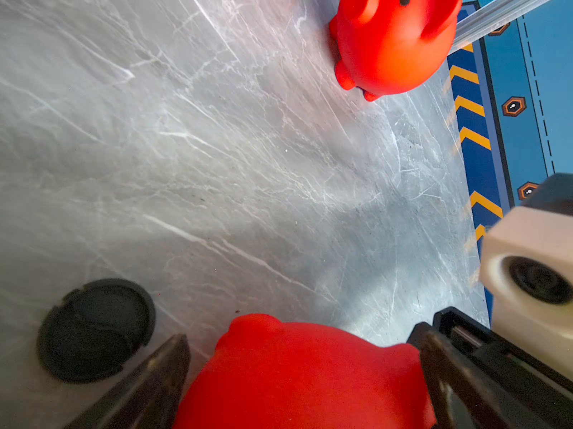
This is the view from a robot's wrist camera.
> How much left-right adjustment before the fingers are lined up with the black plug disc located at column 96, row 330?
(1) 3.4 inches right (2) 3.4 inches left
(2)
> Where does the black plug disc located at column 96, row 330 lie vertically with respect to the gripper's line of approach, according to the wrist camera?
0.1 inches up.
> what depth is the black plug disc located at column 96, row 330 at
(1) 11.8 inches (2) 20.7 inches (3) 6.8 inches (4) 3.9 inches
(4)
